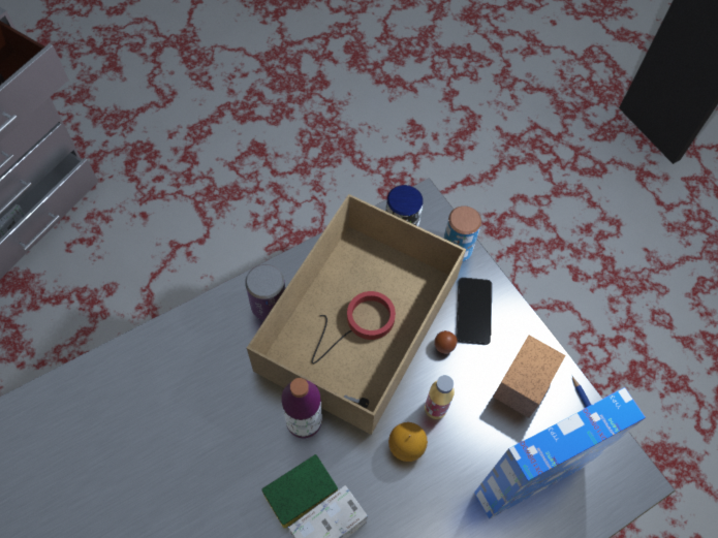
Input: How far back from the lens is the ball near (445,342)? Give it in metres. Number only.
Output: 1.45
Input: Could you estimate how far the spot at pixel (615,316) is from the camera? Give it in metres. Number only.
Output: 2.39
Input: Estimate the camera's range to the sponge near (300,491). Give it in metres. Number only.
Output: 1.31
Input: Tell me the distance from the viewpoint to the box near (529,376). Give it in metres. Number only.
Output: 1.37
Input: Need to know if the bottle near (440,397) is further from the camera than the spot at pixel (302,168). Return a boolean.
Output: false
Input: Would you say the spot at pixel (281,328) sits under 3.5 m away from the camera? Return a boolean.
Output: true
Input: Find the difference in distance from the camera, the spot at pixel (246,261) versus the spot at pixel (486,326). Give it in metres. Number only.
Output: 0.94
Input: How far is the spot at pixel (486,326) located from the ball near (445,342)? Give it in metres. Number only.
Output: 0.11
